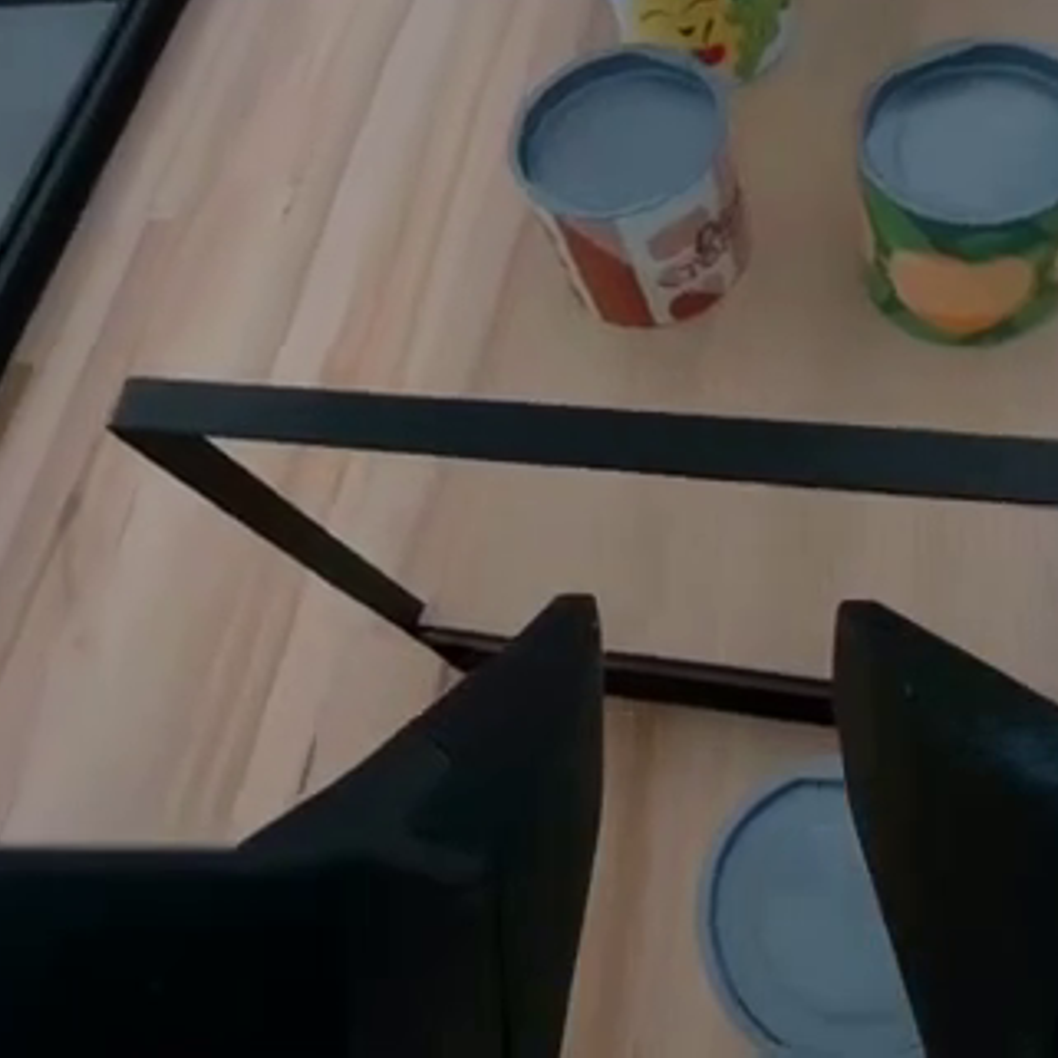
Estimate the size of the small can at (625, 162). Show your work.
Physical span ~ 8.3 cm
Endpoints: (598, 53), (666, 325)
Apparent span = sqrt((666 - 598)**2 + (325 - 53)**2) = 280 px
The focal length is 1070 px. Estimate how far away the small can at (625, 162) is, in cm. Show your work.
Distance = focal length * physical span / apparent span = 1070 * 8.3 / 280 = 31.7 cm
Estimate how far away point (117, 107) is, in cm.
51.4
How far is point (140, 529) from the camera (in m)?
0.400
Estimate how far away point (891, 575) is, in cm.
29.3
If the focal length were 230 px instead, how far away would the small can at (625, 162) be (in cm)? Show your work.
Distance = focal length * physical span / apparent span = 230 * 8.3 / 280 = 6.8 cm
